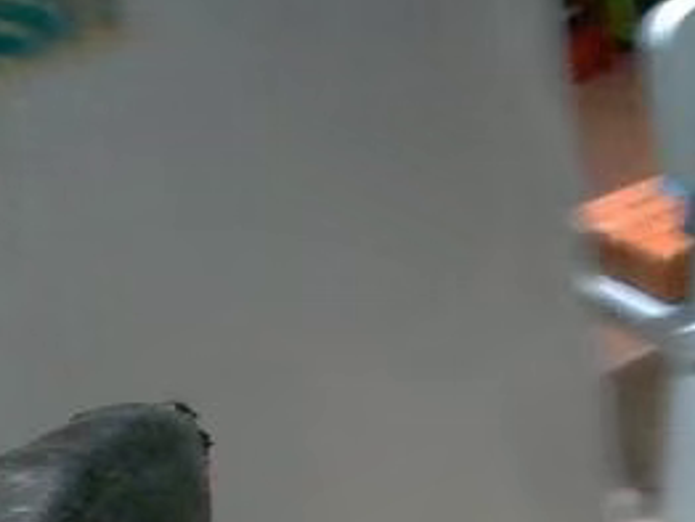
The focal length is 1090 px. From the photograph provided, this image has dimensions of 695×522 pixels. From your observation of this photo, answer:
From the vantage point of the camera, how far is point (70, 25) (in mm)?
384

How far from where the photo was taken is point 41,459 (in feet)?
0.262

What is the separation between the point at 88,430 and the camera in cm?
8.7

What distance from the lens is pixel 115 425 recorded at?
89 millimetres

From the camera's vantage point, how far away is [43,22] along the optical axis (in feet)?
1.241

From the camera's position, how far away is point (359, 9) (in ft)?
1.512

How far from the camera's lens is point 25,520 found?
7.2cm
